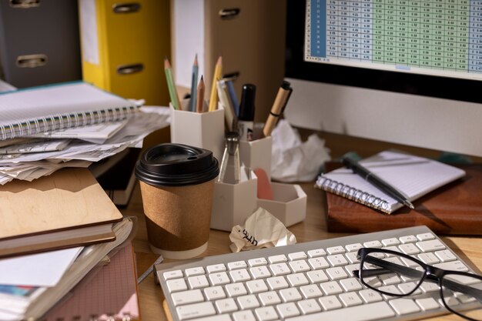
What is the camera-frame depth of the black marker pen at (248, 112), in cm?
81.0
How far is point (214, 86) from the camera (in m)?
0.807
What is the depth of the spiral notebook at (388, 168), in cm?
85.1
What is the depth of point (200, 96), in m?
0.789
